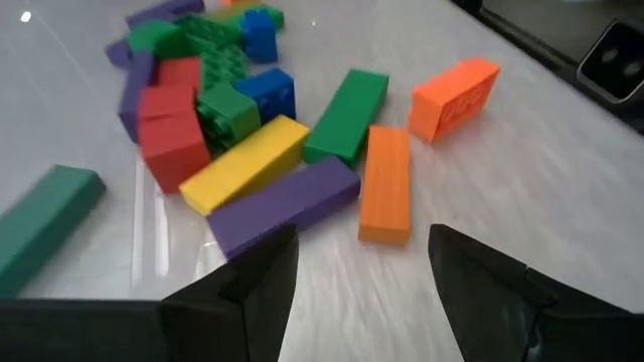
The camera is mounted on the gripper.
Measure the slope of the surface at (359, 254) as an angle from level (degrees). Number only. 0
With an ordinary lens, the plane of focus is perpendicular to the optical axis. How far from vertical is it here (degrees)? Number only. 49
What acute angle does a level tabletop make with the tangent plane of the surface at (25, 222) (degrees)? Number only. 0
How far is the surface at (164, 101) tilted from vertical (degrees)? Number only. 90
